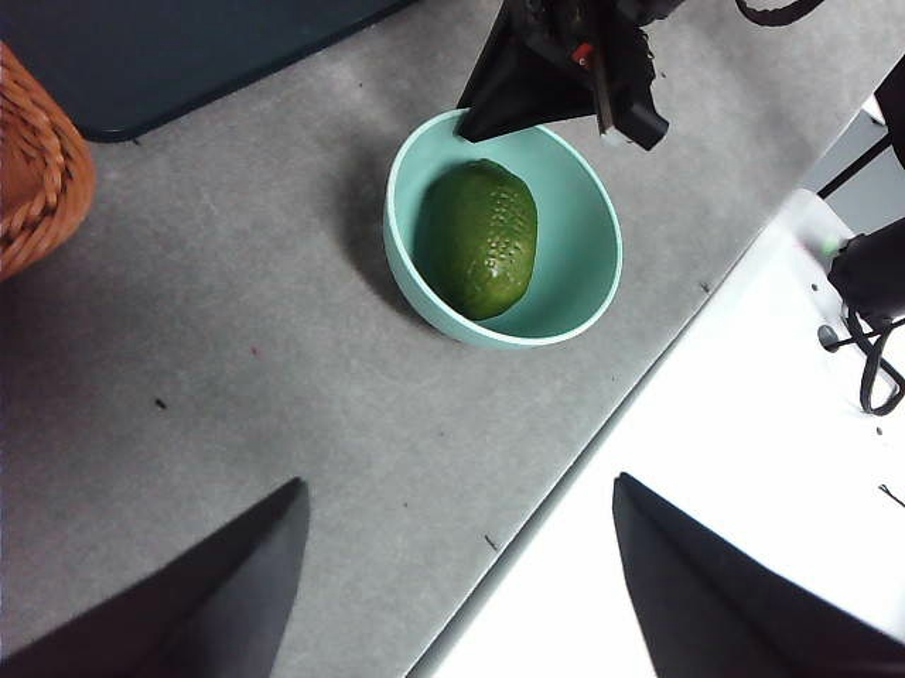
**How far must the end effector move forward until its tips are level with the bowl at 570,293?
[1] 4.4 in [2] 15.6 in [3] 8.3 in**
3

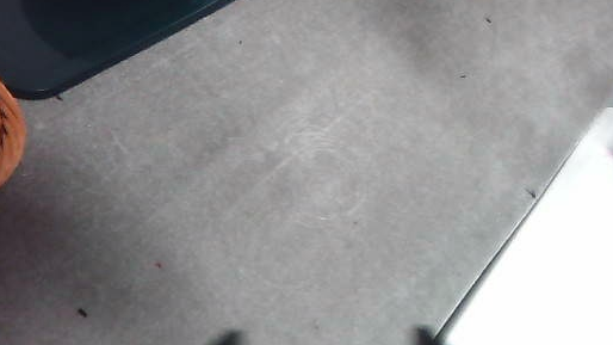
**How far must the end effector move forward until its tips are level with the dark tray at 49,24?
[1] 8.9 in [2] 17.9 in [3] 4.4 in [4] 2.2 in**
1

